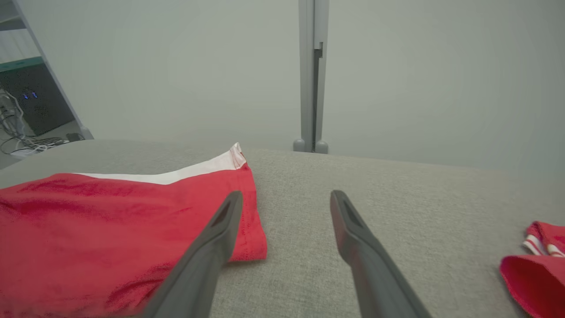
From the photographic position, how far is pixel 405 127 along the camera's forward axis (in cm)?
58.8

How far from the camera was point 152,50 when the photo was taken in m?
0.666

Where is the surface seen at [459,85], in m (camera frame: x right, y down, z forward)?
(0.422, -0.213, 0.499)

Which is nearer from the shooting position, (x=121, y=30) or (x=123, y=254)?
(x=123, y=254)

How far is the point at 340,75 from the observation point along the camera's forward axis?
56.3 cm

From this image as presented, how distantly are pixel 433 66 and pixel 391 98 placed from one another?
0.355 ft

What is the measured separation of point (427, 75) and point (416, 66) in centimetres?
3.3

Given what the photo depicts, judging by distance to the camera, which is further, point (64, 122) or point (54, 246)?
point (64, 122)

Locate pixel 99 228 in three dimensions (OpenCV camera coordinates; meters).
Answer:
(-0.167, 0.049, 0.199)

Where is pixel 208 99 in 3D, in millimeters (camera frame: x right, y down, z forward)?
(-235, -251, 710)

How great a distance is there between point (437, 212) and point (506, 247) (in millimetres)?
62

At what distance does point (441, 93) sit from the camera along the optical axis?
1.705 feet

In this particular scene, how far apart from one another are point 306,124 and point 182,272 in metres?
0.650

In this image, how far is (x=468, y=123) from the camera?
53.6cm

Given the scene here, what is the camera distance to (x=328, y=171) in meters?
0.311

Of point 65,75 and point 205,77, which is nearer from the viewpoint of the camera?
point 205,77

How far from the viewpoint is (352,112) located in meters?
0.608

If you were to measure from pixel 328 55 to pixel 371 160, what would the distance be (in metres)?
0.346

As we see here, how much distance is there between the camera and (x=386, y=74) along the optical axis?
532 millimetres

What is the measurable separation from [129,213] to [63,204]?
0.208 feet

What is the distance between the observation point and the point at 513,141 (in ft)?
1.733

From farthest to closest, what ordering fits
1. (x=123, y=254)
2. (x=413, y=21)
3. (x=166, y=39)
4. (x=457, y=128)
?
(x=166, y=39)
(x=457, y=128)
(x=413, y=21)
(x=123, y=254)

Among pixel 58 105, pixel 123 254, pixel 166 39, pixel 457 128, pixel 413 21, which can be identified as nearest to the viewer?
pixel 123 254
